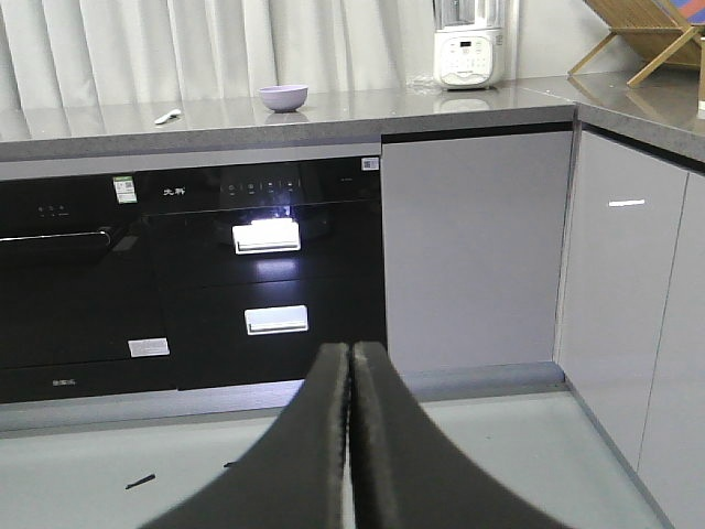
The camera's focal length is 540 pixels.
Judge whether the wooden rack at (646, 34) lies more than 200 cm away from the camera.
Nope.
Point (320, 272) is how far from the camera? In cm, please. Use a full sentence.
Point (320, 272) lies at roughly 143.3 cm from the camera.
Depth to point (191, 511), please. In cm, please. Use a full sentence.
The z-distance from the camera to point (191, 511) is 6.2 cm.
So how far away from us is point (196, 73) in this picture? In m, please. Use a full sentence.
The estimated depth of point (196, 73) from the camera is 1.832 m.
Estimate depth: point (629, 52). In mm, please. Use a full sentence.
Point (629, 52) sits 1827 mm from the camera.
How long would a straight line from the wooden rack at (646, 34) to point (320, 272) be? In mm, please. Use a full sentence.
The distance of the wooden rack at (646, 34) from point (320, 272) is about 1124 mm.
